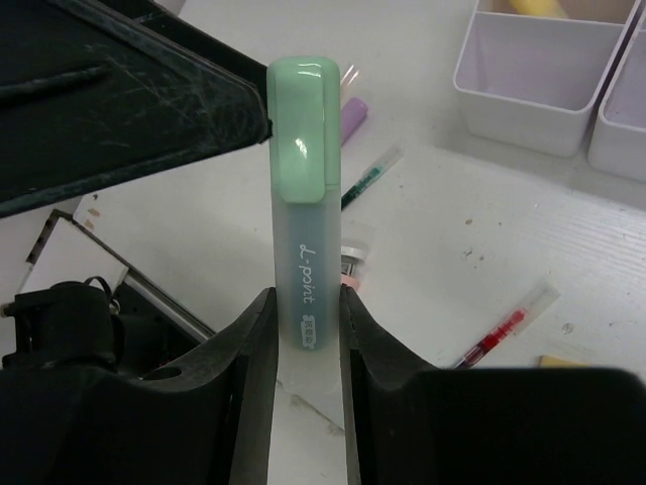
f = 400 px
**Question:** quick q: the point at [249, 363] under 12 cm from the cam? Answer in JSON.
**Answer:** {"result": true}

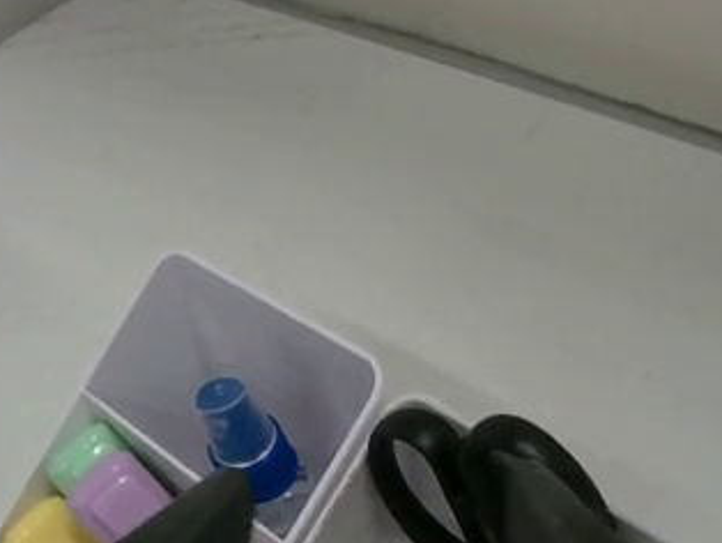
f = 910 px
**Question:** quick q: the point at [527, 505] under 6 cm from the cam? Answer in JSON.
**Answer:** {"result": false}

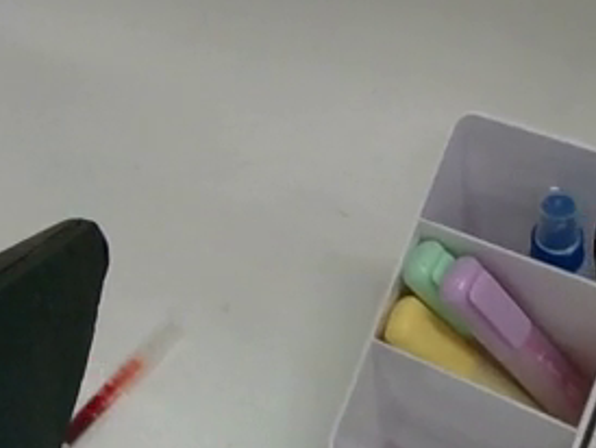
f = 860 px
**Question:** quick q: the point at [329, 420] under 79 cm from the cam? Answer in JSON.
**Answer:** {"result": true}

